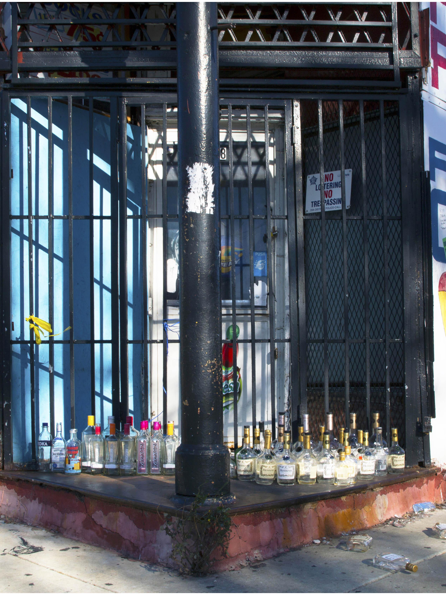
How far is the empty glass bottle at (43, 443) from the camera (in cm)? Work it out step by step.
Edge pixels: (44, 422), (44, 471)
Actual span: about 38.9 cm
Apparent span = 471 - 422 = 49 px
Focal length: about 650 px
Distance = focal length * actual span / apparent span = 650 * 38.9 / 49 = 516.0 cm
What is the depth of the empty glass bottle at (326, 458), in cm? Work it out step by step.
Edge pixels: (328, 434), (323, 481)
Actual span: about 35.6 cm
Apparent span = sqrt((328 - 323)^2 + (481 - 434)^2) = 47 px
Distance = focal length * actual span / apparent span = 650 * 35.6 / 47 = 492.3 cm
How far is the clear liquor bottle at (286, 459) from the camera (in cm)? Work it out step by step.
Edge pixels: (286, 433), (286, 485)
Actual span: about 38.0 cm
Apparent span = 485 - 433 = 52 px
Distance = focal length * actual span / apparent span = 650 * 38.0 / 52 = 475.0 cm
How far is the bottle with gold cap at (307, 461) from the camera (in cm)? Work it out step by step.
Edge pixels: (306, 432), (306, 484)
Actual span: about 38.2 cm
Apparent span = 484 - 432 = 52 px
Distance = focal length * actual span / apparent span = 650 * 38.2 / 52 = 477.5 cm
